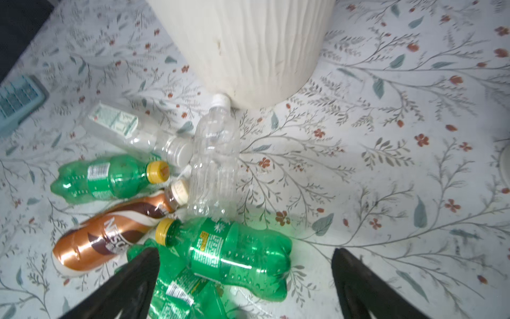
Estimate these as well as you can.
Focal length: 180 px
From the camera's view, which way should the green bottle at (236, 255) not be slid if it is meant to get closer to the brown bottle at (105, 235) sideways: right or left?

Right.

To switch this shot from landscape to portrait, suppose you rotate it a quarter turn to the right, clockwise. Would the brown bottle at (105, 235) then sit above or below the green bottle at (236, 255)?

Above.

